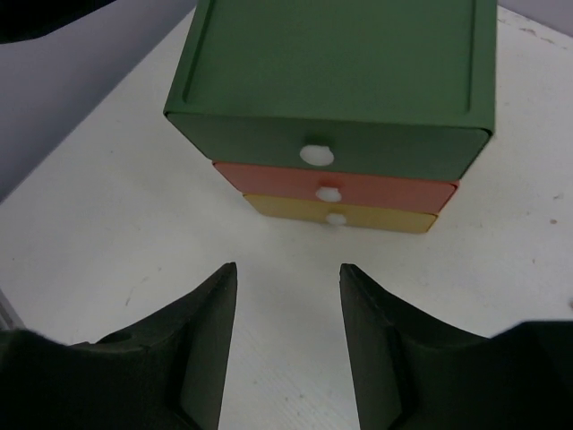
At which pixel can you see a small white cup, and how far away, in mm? I can't spot any small white cup.
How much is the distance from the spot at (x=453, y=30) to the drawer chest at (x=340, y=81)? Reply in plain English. Looks like 67 mm.
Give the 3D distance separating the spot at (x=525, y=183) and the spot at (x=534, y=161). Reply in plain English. I'd say 27 mm.
